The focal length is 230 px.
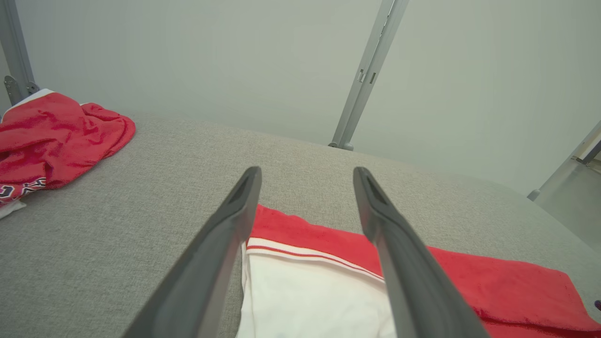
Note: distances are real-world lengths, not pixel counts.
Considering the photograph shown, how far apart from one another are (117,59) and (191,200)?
0.55m

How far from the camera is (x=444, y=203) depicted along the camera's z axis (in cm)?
40.6

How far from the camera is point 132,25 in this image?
53.1cm

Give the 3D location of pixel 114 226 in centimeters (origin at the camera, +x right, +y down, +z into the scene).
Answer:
(-17.6, 6.2, 21.1)

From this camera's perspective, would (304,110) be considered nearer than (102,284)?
No

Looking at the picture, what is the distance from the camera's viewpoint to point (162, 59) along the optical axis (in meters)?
0.58

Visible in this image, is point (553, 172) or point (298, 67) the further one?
point (553, 172)

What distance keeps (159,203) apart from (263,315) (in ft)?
0.52

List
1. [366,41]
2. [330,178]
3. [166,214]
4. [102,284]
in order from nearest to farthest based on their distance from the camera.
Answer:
[102,284] → [166,214] → [330,178] → [366,41]

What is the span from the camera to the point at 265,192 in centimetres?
30.0

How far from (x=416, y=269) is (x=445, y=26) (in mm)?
730

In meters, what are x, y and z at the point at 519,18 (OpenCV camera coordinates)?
(0.587, -0.386, 0.579)

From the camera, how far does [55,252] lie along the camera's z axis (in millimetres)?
178

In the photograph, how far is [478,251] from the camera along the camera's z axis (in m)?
0.32

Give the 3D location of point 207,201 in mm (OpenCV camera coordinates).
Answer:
(-106, 46, 263)

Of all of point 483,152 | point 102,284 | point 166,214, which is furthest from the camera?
point 483,152

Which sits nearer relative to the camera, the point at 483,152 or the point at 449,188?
the point at 449,188

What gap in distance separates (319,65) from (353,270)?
0.53m

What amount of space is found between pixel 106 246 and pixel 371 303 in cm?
24.4

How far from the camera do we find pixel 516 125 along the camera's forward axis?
0.77 metres

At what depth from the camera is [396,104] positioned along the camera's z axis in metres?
0.69

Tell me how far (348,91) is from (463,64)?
33.4cm

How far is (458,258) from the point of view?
28.3 cm
